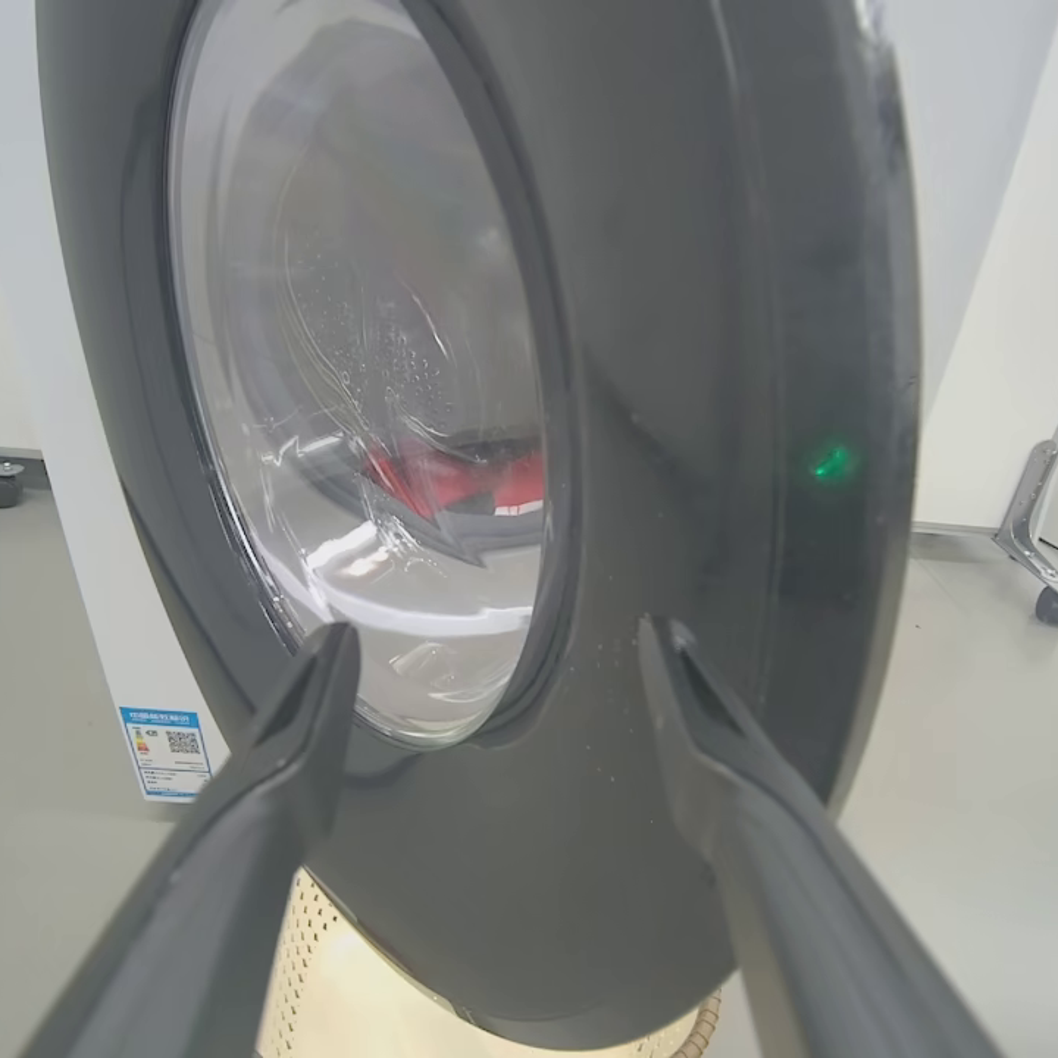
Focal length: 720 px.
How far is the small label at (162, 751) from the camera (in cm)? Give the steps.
Actual span ~ 6.1 cm
Edge pixels: (134, 758), (204, 741)
Span in pixels = sqrt((204 - 134)**2 + (758 - 741)**2) = 72 px
Distance = focal length * actual span / span in pixels = 720 * 6.1 / 72 = 61.0 cm
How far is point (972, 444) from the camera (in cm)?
105.7
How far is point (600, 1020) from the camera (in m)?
0.177
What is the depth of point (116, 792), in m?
0.565
